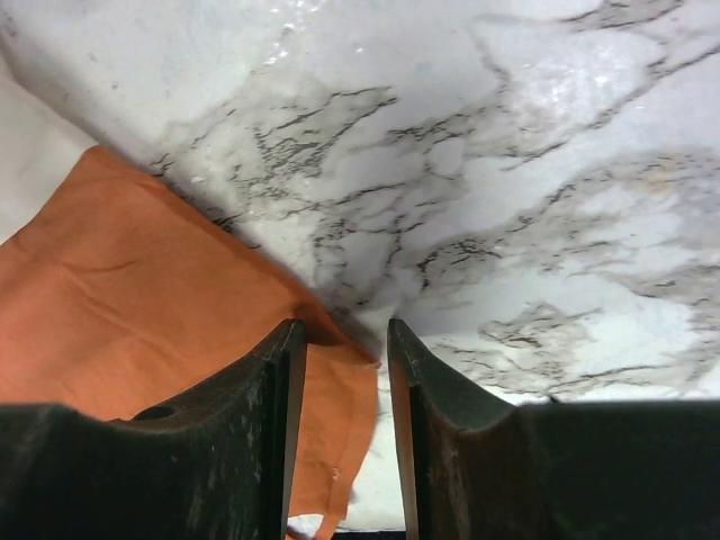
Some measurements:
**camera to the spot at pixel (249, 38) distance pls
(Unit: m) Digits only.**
0.106

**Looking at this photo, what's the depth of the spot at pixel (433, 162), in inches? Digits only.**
4.6

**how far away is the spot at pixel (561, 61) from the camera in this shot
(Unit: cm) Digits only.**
9.8

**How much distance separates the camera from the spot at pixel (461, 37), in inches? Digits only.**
3.9

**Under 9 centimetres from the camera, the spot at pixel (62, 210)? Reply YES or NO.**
NO

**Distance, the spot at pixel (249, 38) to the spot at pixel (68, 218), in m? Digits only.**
0.088

